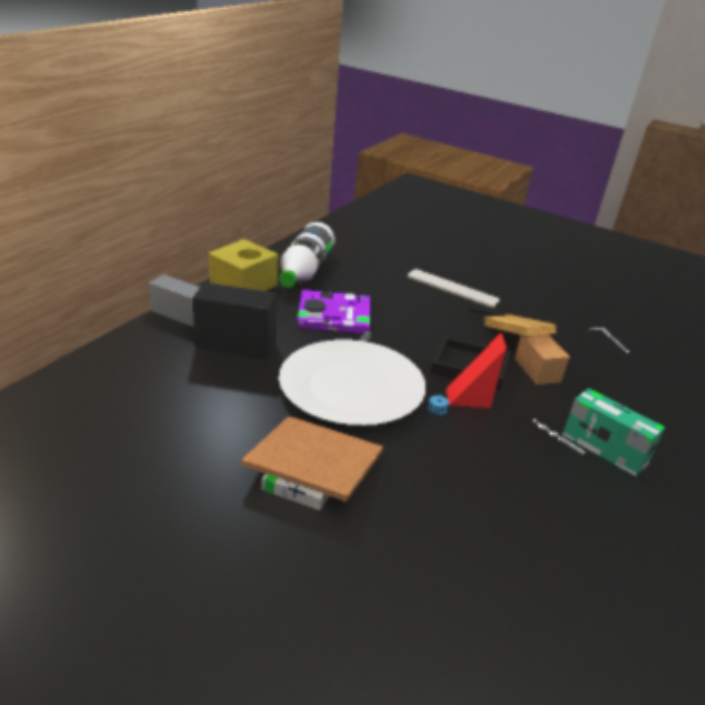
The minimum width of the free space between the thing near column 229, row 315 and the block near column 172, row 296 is 12 mm.
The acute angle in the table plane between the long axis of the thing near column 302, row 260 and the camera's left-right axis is 76 degrees.
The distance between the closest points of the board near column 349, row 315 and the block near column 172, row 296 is 147 mm.
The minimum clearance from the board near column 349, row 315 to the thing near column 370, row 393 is 60 mm.
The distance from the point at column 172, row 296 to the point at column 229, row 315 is 148 mm.
